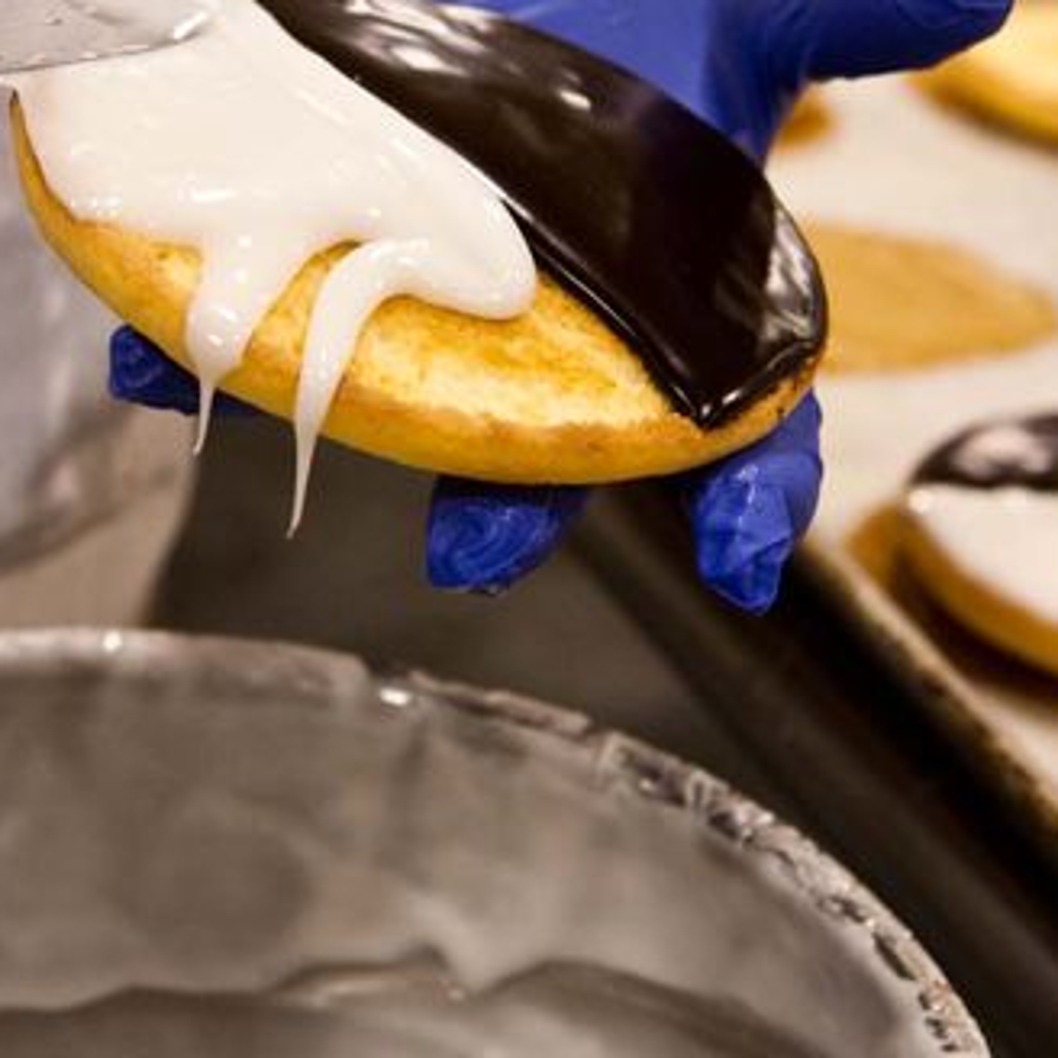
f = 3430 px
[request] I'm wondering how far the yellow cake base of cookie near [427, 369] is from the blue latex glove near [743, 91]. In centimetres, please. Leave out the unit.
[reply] 12.0
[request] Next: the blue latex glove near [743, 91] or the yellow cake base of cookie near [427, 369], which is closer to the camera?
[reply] yellow cake base of cookie
